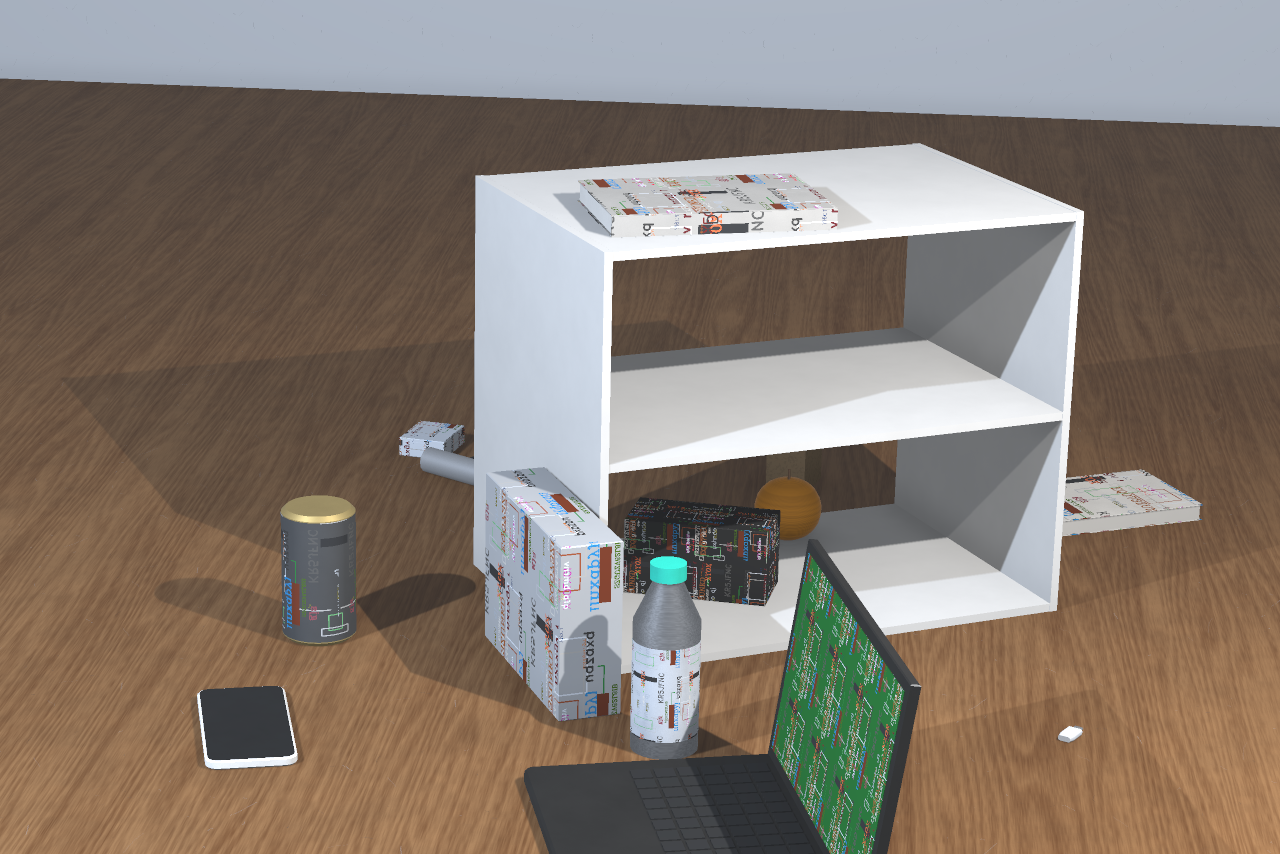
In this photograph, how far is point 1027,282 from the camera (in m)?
2.727

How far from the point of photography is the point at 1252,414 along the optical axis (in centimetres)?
336.3

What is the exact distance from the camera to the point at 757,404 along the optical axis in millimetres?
2695

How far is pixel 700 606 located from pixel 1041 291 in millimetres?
426

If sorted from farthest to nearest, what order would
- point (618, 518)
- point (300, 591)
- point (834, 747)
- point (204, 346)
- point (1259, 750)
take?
point (204, 346), point (618, 518), point (300, 591), point (1259, 750), point (834, 747)

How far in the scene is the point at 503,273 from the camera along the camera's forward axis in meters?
2.683

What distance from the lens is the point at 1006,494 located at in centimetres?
280.2

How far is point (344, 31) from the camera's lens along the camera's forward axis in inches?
197.40

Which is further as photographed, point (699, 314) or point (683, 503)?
point (699, 314)

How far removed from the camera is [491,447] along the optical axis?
9.051 ft

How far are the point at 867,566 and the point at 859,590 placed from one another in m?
0.067

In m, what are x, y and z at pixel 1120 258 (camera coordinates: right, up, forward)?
(0.657, 0.231, 4.045)

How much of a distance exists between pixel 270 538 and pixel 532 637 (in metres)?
0.462

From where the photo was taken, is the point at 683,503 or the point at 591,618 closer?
the point at 591,618

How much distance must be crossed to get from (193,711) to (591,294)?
48.5 centimetres

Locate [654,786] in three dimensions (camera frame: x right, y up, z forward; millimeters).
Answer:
(11, -283, 2328)

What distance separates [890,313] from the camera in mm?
3746

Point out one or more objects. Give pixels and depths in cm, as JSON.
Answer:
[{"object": "book", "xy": [1123, 503], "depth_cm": 300.1}, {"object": "box", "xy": [554, 593], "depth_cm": 245.9}]
